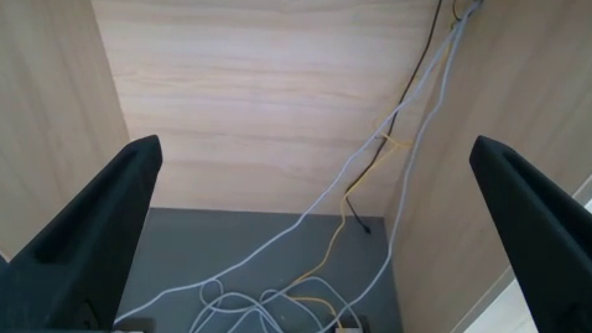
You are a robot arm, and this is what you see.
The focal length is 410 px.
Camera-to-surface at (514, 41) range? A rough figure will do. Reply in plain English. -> The depth of the surface at (514, 41) is 67 cm.
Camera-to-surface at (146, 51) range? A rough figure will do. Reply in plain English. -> The depth of the surface at (146, 51) is 90 cm.
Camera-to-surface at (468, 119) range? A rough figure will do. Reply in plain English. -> The depth of the surface at (468, 119) is 80 cm.
